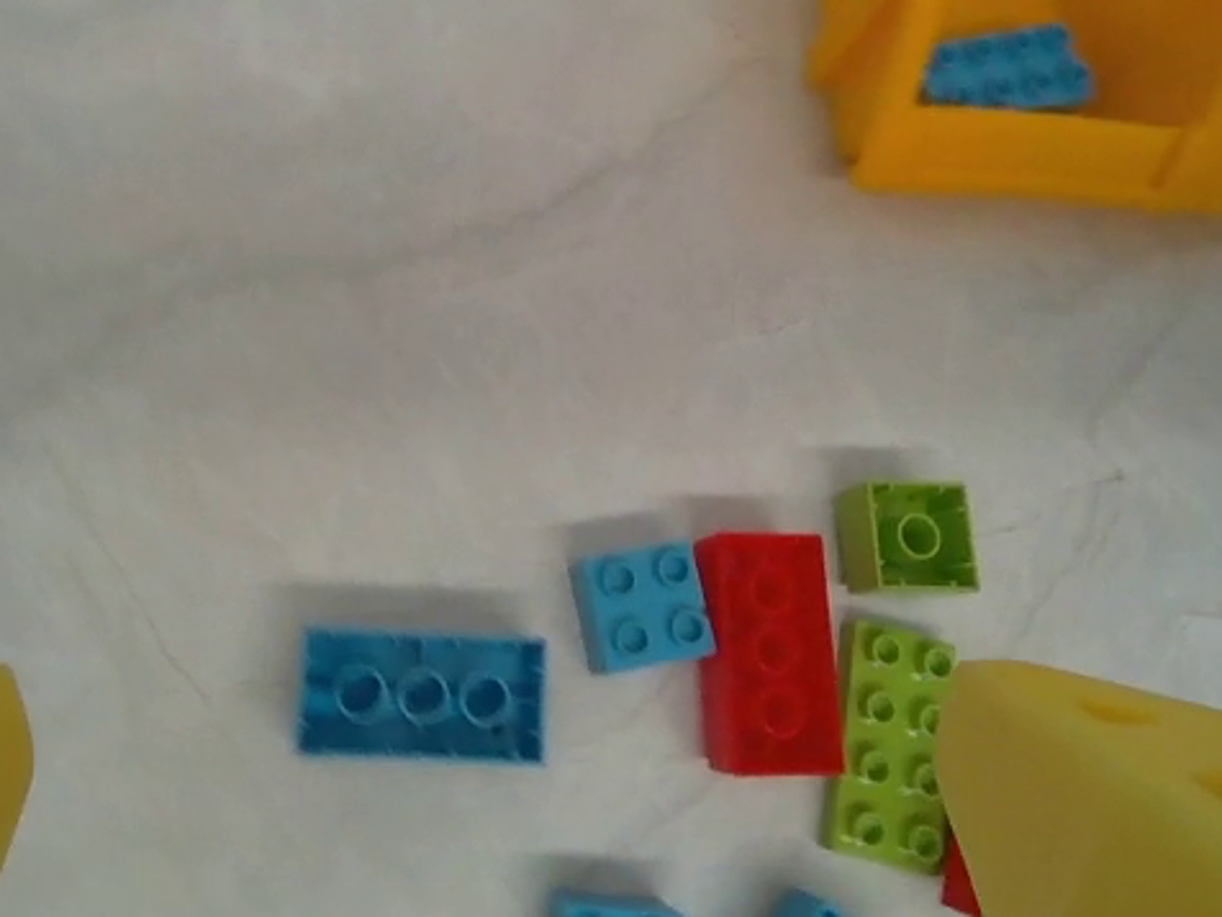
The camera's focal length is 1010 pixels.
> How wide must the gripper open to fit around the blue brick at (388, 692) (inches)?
1.2 inches.
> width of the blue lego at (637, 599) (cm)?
3.5 centimetres.
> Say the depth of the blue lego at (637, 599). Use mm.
277 millimetres.
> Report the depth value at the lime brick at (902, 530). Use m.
0.300 metres.
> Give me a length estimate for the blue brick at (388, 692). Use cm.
6.2 centimetres.
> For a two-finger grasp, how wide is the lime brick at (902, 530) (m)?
0.037 metres.
